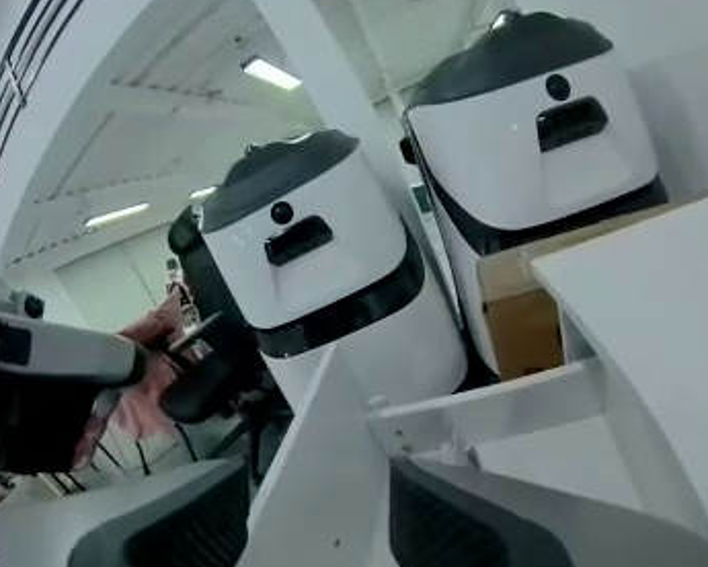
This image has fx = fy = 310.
depth of the spot at column 446, row 280
Answer: About 3.4 feet
depth of the white drawer panel located at column 306, row 557
Answer: About 0.7 feet
depth of the spot at column 91, row 103
Answer: About 5.5 feet
depth of the spot at column 29, row 313
Answer: About 0.5 feet
